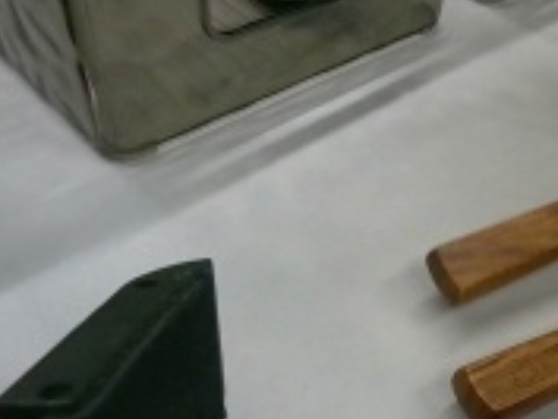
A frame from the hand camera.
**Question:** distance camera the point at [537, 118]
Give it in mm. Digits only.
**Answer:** 242

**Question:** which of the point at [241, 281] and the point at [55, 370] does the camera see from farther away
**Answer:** point at [241, 281]

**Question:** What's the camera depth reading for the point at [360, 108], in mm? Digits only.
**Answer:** 243

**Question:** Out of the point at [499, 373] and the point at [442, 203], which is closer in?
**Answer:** point at [499, 373]

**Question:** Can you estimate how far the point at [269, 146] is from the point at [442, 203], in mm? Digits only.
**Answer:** 59

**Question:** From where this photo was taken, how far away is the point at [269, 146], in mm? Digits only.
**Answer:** 228

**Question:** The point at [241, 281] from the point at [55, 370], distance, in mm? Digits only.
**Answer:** 116

